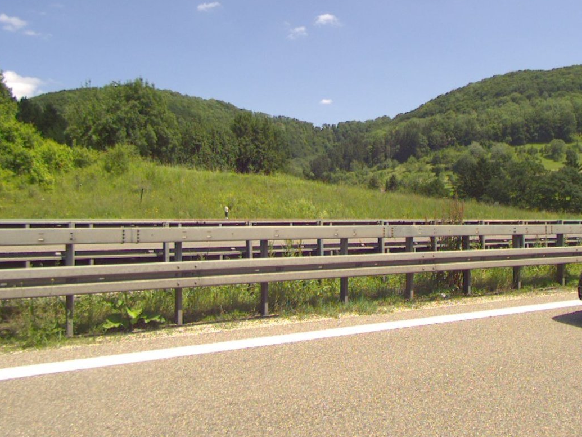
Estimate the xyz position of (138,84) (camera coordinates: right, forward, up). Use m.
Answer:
(-16.13, 57.85, 13.55)

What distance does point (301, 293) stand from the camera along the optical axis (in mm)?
8268

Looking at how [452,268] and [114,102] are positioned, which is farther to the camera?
[114,102]

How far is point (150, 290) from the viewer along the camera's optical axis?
7.38 metres

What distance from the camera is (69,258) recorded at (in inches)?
294

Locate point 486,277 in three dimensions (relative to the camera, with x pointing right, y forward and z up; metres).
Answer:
(3.69, 10.52, -1.06)

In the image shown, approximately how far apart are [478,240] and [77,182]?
24.3 meters

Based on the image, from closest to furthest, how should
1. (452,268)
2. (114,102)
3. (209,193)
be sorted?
(452,268) < (209,193) < (114,102)

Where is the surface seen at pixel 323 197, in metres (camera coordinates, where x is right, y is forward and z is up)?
(2.06, 35.82, 1.30)

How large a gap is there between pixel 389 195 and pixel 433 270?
97.7 feet

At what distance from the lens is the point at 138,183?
31.3m

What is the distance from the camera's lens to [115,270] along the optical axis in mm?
6378

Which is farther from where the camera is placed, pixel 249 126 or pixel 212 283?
pixel 249 126

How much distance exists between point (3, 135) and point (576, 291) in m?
30.8

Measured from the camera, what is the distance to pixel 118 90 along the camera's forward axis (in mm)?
55261

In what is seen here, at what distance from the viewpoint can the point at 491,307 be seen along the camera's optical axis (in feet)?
25.7

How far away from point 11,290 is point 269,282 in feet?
11.4

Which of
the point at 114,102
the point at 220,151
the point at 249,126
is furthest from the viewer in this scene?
the point at 249,126

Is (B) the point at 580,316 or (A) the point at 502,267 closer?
(B) the point at 580,316

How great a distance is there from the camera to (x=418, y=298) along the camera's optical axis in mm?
8674

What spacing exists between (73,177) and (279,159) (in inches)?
1888

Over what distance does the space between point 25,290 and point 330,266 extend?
3923 millimetres

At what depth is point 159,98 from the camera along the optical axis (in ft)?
186
